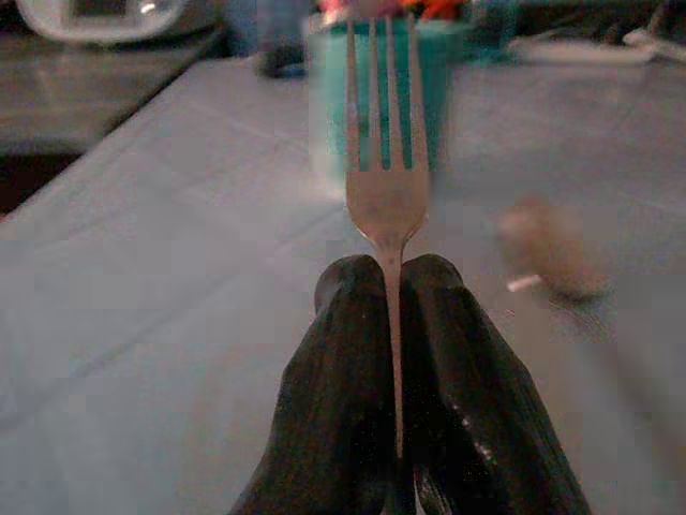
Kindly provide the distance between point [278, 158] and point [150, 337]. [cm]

16.3

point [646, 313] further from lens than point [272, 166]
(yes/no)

No

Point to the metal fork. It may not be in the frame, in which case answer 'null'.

[388, 199]

